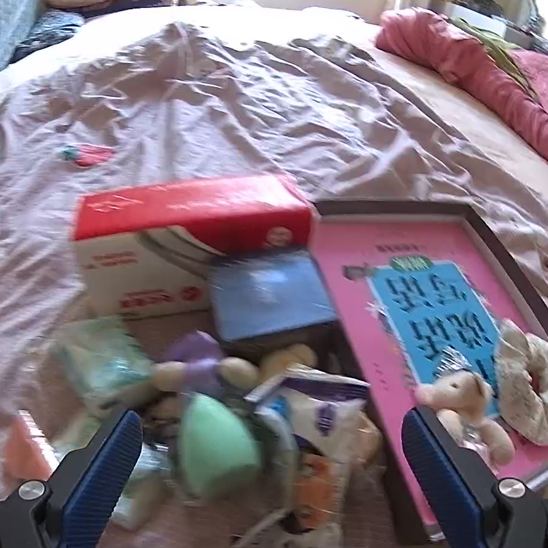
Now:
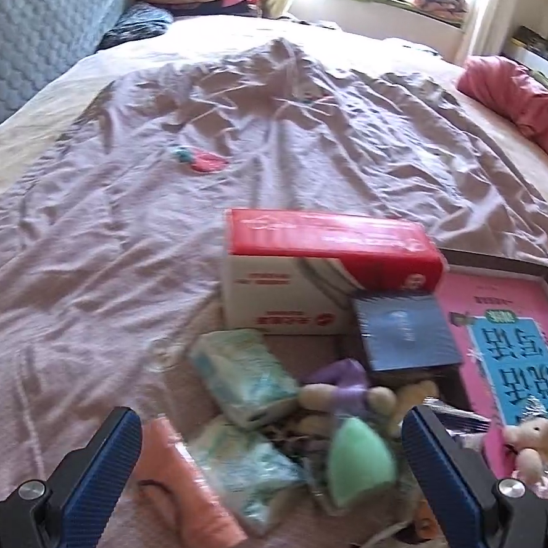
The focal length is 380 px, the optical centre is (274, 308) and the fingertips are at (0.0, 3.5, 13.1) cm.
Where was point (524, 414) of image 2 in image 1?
[441, 369]
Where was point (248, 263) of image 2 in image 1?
[91, 247]
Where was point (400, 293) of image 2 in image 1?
[265, 252]
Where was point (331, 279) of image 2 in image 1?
[181, 249]
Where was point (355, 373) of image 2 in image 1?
[206, 345]
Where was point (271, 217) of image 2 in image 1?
[121, 197]
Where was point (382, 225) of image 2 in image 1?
[243, 183]
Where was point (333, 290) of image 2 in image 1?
[187, 260]
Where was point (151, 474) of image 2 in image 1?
[18, 472]
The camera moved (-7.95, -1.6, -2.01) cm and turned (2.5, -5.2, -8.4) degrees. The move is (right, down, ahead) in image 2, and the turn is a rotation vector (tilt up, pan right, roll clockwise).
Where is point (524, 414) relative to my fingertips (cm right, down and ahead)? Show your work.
Same point in image 1: (441, 369)
Lens distortion: too large to triangulate
Depth ≈ 27.1 cm
Right of the camera ≈ 21.9 cm
Down from the camera ≈ 9.3 cm
Offset = (right, down, depth) − fingertips = (21.9, 9.3, 27.1) − (0.0, 3.5, 13.1) = (21.9, 5.8, 14.0) cm
Between the fingers? no
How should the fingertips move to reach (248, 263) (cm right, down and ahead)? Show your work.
Same point in image 1: (91, 247)
Lens distortion: too large to triangulate
Depth ≈ 27.0 cm
Right of the camera = (x − centre x) × depth ÷ focal length = (248 − 274) × 27.0 ÷ 380 = -1.8 cm
Down from the camera = (y − centre y) × depth ÷ focal length = (263 − 308) × 27.0 ÷ 380 = -3.2 cm
Offset = (right, down, depth) − fingertips = (-1.8, -3.2, 27.0) − (0.0, 3.5, 13.1) = (-1.8, -6.7, 13.9) cm
Between the fingers? no
